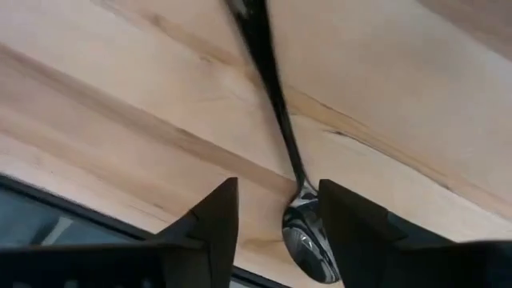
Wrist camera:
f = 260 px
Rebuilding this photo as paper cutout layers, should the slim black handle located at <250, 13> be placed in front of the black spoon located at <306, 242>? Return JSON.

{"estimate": "yes"}

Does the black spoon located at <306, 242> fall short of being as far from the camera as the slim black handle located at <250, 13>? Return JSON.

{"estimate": "no"}

